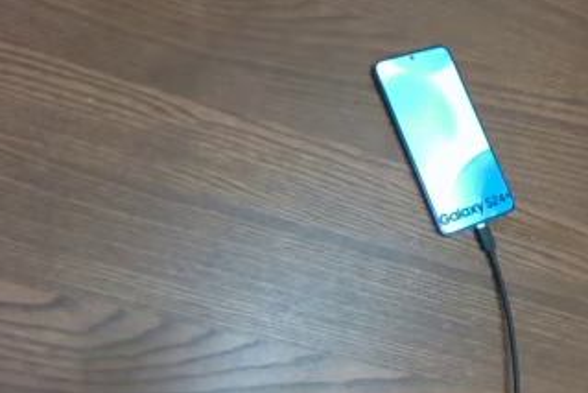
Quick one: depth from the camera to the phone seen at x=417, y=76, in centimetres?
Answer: Approximately 50.6 cm.
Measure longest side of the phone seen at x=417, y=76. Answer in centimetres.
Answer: Estimated 15.5 cm.
